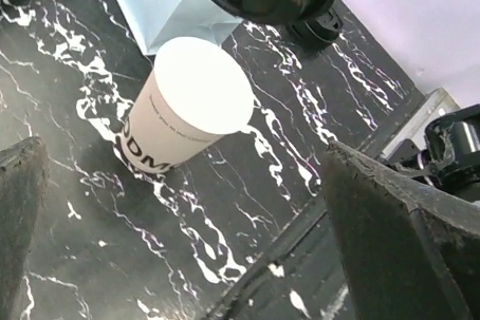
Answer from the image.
How much is the width of the white paper cup at x=194, y=106?
(A) 16 cm (B) 7 cm
Answer: B
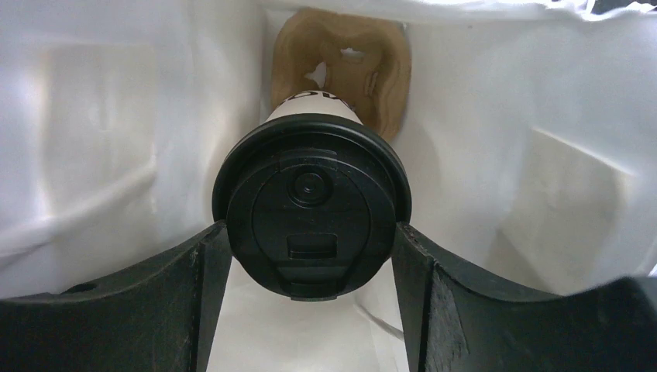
How much is the width of the black lid at x=311, y=194?
(A) 8 cm (B) 4 cm
Answer: A
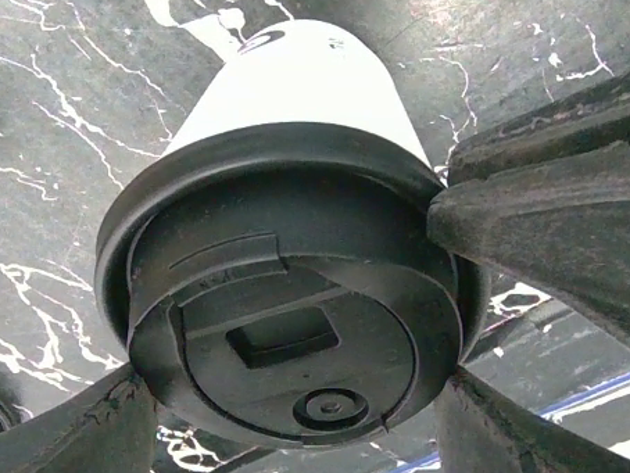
How much is the width of the round black lid at x=289, y=307?
(A) 7 cm (B) 18 cm (C) 30 cm (D) 11 cm
Answer: A
